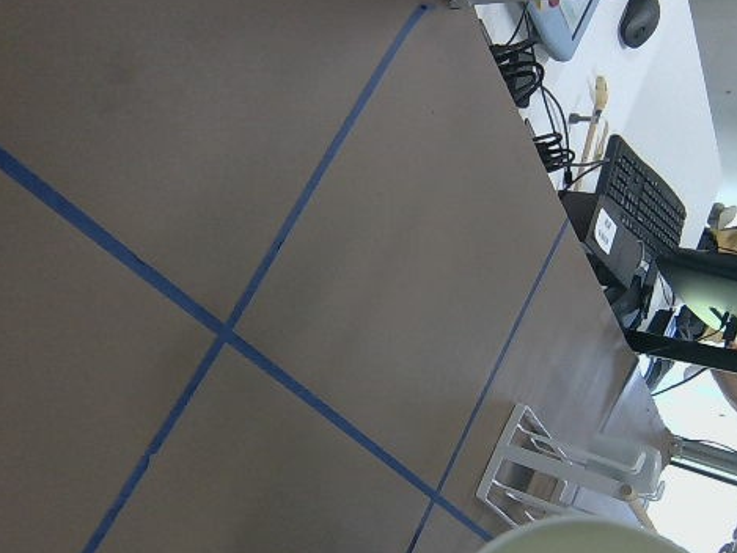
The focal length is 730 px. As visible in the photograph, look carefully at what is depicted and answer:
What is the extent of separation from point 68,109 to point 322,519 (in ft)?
1.408

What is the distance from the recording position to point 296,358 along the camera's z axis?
615 millimetres

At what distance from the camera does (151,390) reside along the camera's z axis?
509 mm

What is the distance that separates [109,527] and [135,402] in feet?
0.290

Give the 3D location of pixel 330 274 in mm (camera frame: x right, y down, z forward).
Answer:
(-32, -2, 629)

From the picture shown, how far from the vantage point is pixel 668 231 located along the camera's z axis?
1.493m

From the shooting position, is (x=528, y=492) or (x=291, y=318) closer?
(x=291, y=318)

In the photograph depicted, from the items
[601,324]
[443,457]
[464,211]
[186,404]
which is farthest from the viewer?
[601,324]

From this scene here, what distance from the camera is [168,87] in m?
0.480

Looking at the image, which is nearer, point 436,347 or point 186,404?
point 186,404

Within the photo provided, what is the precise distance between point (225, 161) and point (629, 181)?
969 mm

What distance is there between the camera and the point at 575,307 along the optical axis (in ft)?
3.369

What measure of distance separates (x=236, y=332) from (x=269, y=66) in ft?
0.654

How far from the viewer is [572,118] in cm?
112.6

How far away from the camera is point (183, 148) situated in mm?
496

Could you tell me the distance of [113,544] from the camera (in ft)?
1.659

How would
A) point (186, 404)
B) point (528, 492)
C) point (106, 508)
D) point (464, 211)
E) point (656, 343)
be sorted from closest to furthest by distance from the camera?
point (106, 508) → point (186, 404) → point (464, 211) → point (528, 492) → point (656, 343)

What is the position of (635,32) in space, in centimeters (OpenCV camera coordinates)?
(44.2, -40.4, 121.8)

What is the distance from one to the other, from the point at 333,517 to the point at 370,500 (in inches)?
2.10

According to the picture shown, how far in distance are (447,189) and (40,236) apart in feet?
1.357

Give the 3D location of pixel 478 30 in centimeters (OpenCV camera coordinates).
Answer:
(10.9, -24.3, 72.9)

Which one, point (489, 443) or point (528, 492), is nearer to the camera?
point (489, 443)

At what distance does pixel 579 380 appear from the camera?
1.079m
